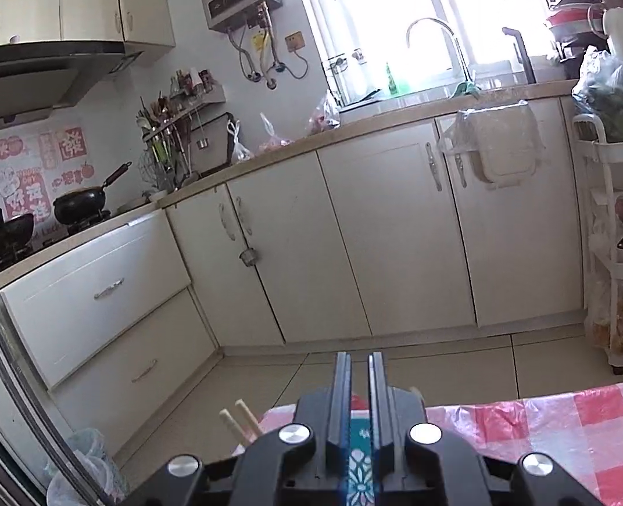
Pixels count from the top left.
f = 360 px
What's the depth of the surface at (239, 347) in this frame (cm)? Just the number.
152.5

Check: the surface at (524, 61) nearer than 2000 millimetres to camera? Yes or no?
Yes.

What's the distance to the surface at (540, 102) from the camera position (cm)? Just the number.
75.4

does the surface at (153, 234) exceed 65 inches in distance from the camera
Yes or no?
No.

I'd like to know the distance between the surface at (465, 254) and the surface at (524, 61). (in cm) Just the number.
83.5

